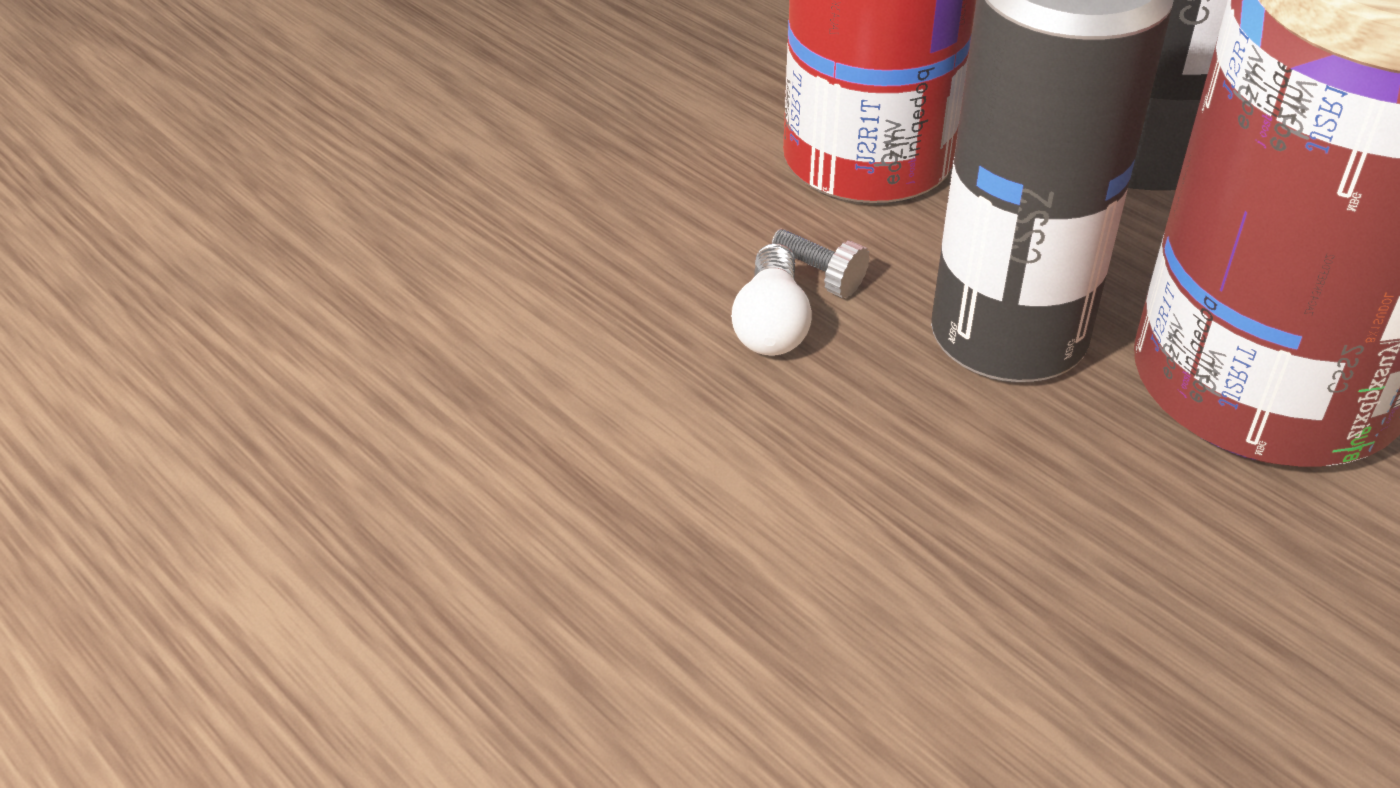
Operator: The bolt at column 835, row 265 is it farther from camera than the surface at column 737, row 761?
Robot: Yes.
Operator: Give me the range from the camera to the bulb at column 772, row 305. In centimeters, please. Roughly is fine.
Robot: About 47 cm.
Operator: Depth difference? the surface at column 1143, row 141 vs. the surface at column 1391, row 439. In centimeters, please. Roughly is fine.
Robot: About 9 cm.
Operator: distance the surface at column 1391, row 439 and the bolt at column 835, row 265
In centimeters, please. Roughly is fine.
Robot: About 18 cm.
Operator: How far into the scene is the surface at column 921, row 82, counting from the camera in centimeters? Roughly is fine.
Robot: About 51 cm.
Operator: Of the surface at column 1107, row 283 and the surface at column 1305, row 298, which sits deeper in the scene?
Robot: The surface at column 1107, row 283.
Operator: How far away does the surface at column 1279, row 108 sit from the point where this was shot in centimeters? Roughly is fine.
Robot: About 38 cm.
